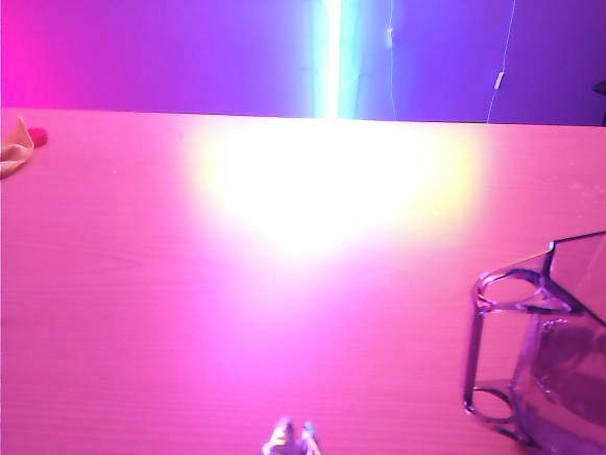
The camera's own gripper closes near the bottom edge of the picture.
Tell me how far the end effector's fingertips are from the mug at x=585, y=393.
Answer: Distance is 146 millimetres.
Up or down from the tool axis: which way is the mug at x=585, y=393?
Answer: It's down in the gripper's frame.
